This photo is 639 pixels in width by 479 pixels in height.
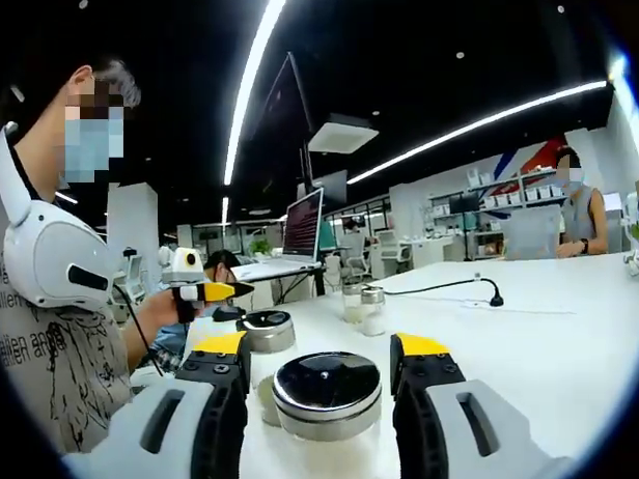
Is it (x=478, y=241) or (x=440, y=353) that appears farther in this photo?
(x=478, y=241)

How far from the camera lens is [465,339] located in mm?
286

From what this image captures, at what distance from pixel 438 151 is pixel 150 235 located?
22.235 feet

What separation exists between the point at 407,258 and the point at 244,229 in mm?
3711

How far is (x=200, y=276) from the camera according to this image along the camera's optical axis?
1.233 feet

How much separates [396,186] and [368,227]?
4.564ft

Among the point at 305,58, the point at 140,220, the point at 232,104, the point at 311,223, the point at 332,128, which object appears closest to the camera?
the point at 311,223

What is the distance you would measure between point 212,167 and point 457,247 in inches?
201.42

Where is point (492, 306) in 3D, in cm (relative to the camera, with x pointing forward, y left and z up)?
(37.2, -39.9, -15.7)

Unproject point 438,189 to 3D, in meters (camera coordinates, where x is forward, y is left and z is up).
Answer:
(4.855, -3.005, 1.268)

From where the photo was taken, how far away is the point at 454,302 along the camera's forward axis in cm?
47.5

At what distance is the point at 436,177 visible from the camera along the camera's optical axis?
4.89 metres

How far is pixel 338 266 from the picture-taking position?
7.493ft

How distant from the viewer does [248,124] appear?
2.84 metres

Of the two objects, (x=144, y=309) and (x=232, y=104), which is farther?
(x=232, y=104)

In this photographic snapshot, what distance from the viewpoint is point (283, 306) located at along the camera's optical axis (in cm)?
69.5

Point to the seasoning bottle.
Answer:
[327,403]

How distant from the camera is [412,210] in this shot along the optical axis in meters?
5.30

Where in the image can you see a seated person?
(583, 217)
